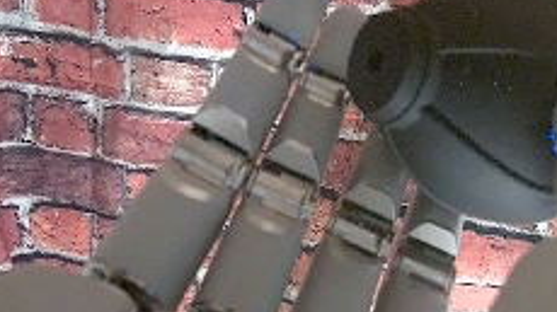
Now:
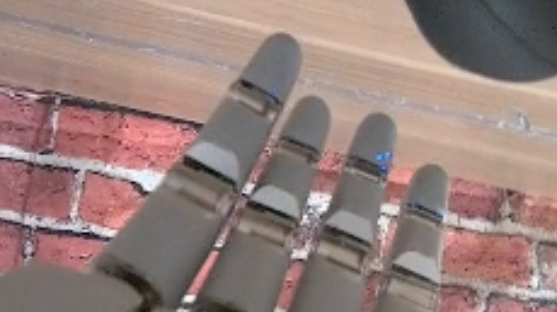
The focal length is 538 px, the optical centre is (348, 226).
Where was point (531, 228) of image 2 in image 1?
out of view
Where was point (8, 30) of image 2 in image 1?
out of view
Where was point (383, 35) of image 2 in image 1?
out of view
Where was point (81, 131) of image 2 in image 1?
out of view
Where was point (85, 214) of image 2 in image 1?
out of view
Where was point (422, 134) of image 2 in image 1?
out of view
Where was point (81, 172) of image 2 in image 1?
out of view
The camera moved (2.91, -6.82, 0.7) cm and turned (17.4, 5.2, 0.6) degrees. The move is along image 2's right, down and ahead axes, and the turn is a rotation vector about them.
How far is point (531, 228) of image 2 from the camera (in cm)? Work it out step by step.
Same point in image 1: out of view, so can't triangulate
Depth by eye ≈ 64.1 cm
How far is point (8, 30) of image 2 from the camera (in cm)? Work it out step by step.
Same point in image 1: out of view, so can't triangulate
Depth by eye ≈ 39.7 cm
